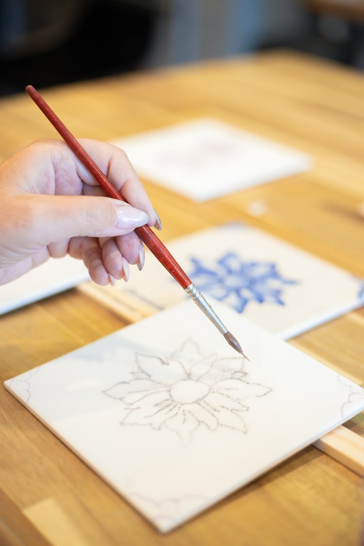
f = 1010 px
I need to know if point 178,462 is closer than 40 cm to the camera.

no

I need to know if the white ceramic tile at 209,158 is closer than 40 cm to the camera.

no

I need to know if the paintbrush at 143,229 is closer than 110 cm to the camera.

yes

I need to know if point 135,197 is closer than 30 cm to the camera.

no

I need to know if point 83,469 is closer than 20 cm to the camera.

no

